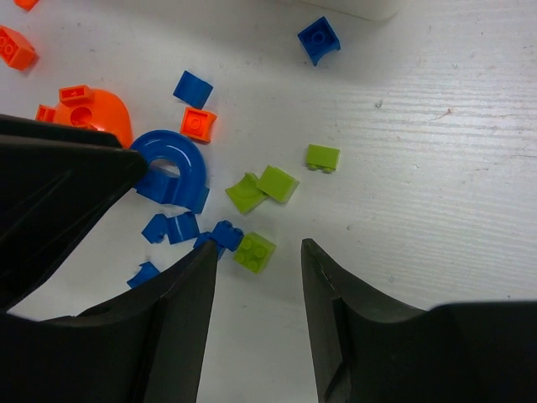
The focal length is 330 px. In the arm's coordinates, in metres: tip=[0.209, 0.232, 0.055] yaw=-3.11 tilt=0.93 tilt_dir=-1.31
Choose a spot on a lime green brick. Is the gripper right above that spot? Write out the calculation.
Lime green brick: at (321, 157)
Spot straight below the gripper: (279, 239)
Offset right in the picture ≈ 0.025 m
Offset up in the picture ≈ 0.042 m
Picture right, in the arm's axes = (cos(yaw), sin(yaw)) = (cos(-3.11), sin(-3.11)) = (-1.000, -0.032)
Picture up, in the arm's axes = (-sin(yaw), cos(yaw)) = (0.032, -1.000)
Move = offset right * picture right + offset up * picture up = 0.025 * (-1.000, -0.032) + 0.042 * (0.032, -1.000) = (-0.024, -0.043) m
Target = tip + move = (0.209, 0.232) + (-0.024, -0.043) = (0.185, 0.189) m
Length of the move = sqrt((-0.024)^2 + (-0.043)^2) = 0.049 m
Lined up (within 0.02 m)? 0.049 >= 0.02, so no
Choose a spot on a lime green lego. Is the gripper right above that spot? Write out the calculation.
Lime green lego: at (254, 252)
Spot straight below the gripper: (279, 239)
Offset right in the picture ≈ -0.010 m
Offset up in the picture ≈ -0.006 m
Picture right, in the arm's axes = (cos(yaw), sin(yaw)) = (cos(-3.11), sin(-3.11)) = (-1.000, -0.032)
Picture up, in the arm's axes = (-sin(yaw), cos(yaw)) = (0.032, -1.000)
Move = offset right * picture right + offset up * picture up = -0.010 * (-1.000, -0.032) + (-0.006) * (0.032, -1.000) = (0.010, 0.006) m
Target = tip + move = (0.209, 0.232) + (0.010, 0.006) = (0.219, 0.238) m
Length of the move = sqrt(0.010^2 + 0.006^2) = 0.012 m
Lined up (within 0.02 m)? 0.012 < 0.02, so yes
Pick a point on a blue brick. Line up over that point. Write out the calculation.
Blue brick: at (193, 90)
Spot straight below the gripper: (279, 239)
Offset right in the picture ≈ -0.045 m
Offset up in the picture ≈ 0.084 m
Picture right, in the arm's axes = (cos(yaw), sin(yaw)) = (cos(-3.11), sin(-3.11)) = (-1.000, -0.032)
Picture up, in the arm's axes = (-sin(yaw), cos(yaw)) = (0.032, -1.000)
Move = offset right * picture right + offset up * picture up = -0.045 * (-1.000, -0.032) + 0.084 * (0.032, -1.000) = (0.048, -0.083) m
Target = tip + move = (0.209, 0.232) + (0.048, -0.083) = (0.257, 0.149) m
Length of the move = sqrt(0.048^2 + (-0.083)^2) = 0.096 m
Lined up before moving (within 0.02 m)? 0.096 >= 0.02, so no
